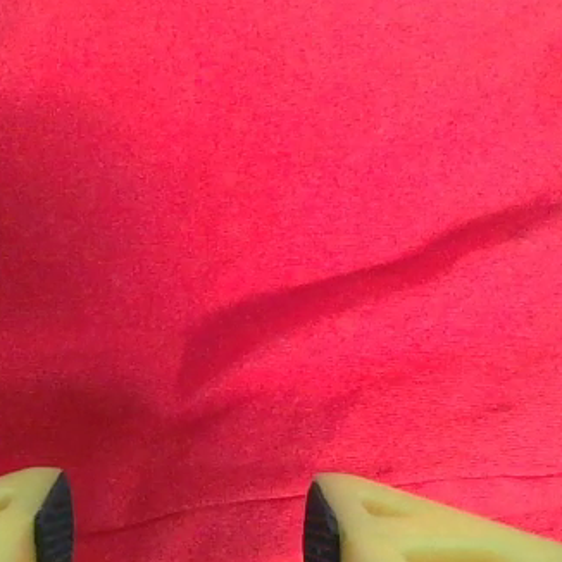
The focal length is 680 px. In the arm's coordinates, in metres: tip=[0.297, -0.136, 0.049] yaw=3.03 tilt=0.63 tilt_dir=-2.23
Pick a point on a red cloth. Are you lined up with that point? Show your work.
Red cloth: pixel (188, 192)
Going straight down, the gripper lands at: (133, 461)
Offset right in the picture ~ 0.011 m
Offset up in the picture ~ 0.048 m
Picture right, in the arm's axes = (cos(yaw), sin(yaw)) = (cos(3.03), sin(3.03)) = (-0.994, 0.111)
Picture up, in the arm's axes = (-sin(yaw), cos(yaw)) = (-0.111, -0.994)
Move = offset right * picture right + offset up * picture up = 0.011 * (-0.994, 0.111) + 0.048 * (-0.111, -0.994) = (-0.016, -0.046) m
Target = tip + move = (0.297, -0.136) + (-0.016, -0.046) = (0.281, -0.182) m
Length of the move = sqrt((-0.016)**2 + (-0.046)**2) = 0.049 m
Lined up (within 0.02 m)? 0.049 >= 0.02, so no
